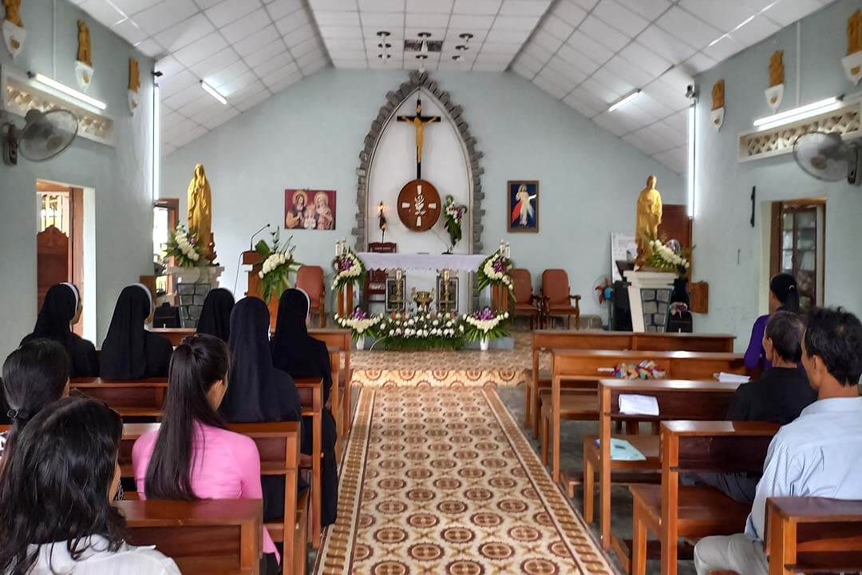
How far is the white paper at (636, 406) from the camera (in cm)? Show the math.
Endpoints: (618, 404), (658, 406)
Real span: about 19.3 cm
Span in the image = sqrt((658 - 618)^2 + (406 - 404)^2) = 40 px
Focal length: about 760 px
Depth = focal length * real span / span in the image = 760 * 19.3 / 40 = 366.7 cm
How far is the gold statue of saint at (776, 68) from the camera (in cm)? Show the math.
Endpoints: (776, 50), (776, 85)
Real span: about 32.4 cm
Span in the image = 85 - 50 = 35 px
Depth = focal length * real span / span in the image = 760 * 32.4 / 35 = 703.5 cm
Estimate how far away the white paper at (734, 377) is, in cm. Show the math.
Endpoints: (714, 375), (749, 380)
Real span: about 19.3 cm
Span in the image = sqrt((749 - 714)^2 + (380 - 375)^2) = 35 px
Depth = focal length * real span / span in the image = 760 * 19.3 / 35 = 419.1 cm
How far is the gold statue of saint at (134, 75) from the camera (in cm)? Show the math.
Endpoints: (134, 58), (133, 91)
Real span: about 34.2 cm
Span in the image = sqrt((134 - 133)^2 + (91 - 58)^2) = 33 px
Depth = focal length * real span / span in the image = 760 * 34.2 / 33 = 787.6 cm
